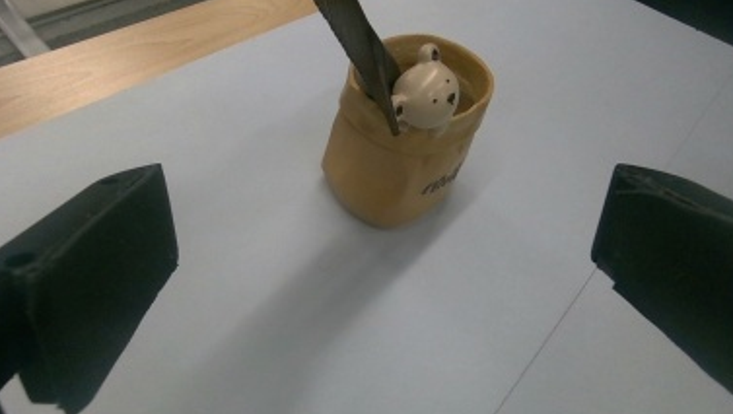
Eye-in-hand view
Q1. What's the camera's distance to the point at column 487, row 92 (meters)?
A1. 0.214

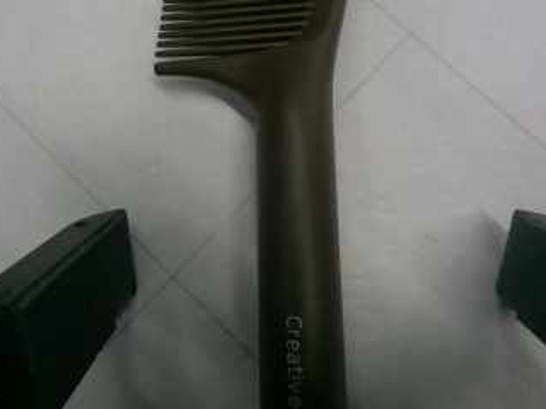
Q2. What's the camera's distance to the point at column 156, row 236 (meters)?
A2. 0.098

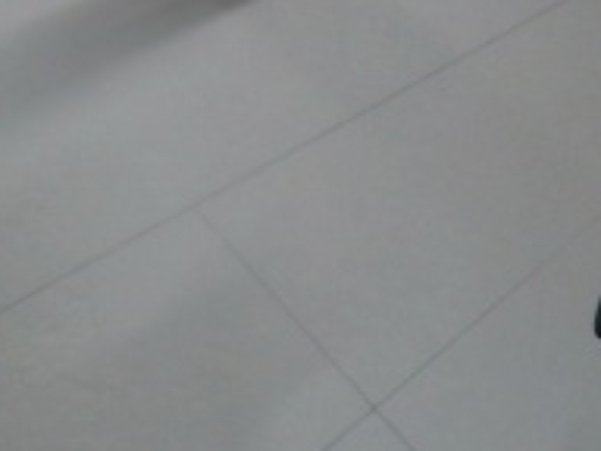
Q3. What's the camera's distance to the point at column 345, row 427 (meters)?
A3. 0.206

